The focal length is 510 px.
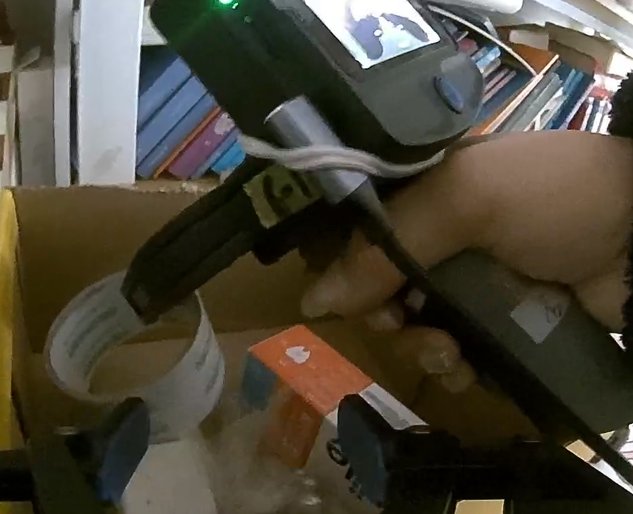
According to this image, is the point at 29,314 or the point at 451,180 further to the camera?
the point at 29,314

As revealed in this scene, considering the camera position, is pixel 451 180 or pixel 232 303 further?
pixel 232 303

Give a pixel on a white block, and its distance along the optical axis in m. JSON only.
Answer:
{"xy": [169, 495], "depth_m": 0.201}

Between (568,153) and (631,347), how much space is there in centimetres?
6.0

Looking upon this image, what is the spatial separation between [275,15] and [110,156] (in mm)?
249

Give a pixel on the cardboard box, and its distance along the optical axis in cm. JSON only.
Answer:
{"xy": [81, 238], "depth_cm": 25.6}

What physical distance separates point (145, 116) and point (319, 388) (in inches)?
11.12

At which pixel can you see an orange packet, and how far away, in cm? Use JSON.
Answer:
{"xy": [305, 373], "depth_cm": 25.1}

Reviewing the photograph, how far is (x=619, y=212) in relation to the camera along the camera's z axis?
117mm

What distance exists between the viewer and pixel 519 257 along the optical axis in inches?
5.20

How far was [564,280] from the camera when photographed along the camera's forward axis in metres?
0.14

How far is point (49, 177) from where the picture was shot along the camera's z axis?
37.9 cm

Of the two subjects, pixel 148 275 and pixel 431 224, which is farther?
pixel 148 275

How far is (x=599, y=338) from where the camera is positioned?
13.5 centimetres

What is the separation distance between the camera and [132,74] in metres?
0.29

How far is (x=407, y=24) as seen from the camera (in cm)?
13.0

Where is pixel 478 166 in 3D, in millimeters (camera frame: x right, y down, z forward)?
(42, -23, 124)

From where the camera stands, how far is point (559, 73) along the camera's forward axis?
64.4 cm

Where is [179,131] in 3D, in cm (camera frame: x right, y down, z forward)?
(-11.7, -11.1, 42.1)

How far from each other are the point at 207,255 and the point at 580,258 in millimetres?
106
